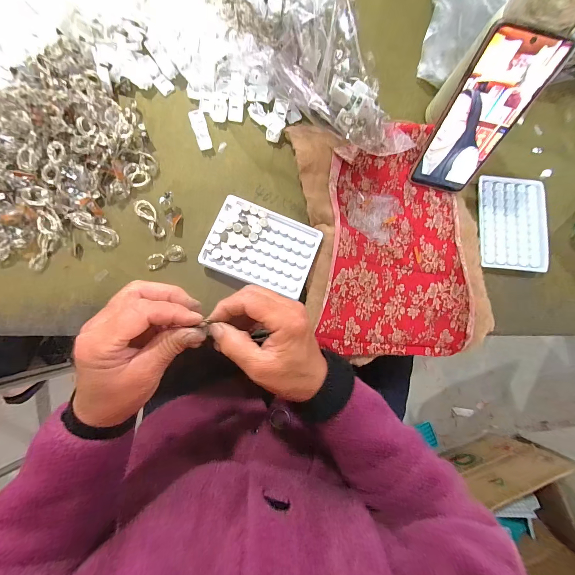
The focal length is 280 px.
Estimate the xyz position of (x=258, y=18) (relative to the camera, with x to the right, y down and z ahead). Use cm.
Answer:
(-3.6, -33.0, 34.2)

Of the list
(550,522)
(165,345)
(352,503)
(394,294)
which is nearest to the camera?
(165,345)

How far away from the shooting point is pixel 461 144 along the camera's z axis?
1.106 ft

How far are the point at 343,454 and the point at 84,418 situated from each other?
0.249 m

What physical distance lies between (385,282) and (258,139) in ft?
0.855

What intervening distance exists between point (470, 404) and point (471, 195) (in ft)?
3.414

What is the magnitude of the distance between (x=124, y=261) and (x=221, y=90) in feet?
0.873

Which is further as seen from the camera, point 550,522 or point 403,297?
point 550,522

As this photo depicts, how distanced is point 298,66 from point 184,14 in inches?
6.32

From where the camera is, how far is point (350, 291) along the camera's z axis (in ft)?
1.172

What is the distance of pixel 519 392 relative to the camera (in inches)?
44.38

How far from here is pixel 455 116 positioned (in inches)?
12.46

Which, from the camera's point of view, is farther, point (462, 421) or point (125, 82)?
point (462, 421)

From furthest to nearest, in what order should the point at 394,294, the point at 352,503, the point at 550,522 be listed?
1. the point at 550,522
2. the point at 394,294
3. the point at 352,503

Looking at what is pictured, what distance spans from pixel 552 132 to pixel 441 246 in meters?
0.290

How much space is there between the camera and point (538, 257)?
0.384 m

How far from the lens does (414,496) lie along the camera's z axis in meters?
0.273

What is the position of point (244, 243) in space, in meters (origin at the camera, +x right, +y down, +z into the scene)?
(-0.053, -0.055, 0.344)

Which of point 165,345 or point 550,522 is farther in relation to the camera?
point 550,522

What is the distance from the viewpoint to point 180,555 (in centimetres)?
21.8

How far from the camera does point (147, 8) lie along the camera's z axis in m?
0.355

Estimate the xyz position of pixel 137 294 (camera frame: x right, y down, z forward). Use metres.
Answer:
(-0.128, 0.006, 0.239)

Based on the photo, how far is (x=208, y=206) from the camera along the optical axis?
0.369 metres
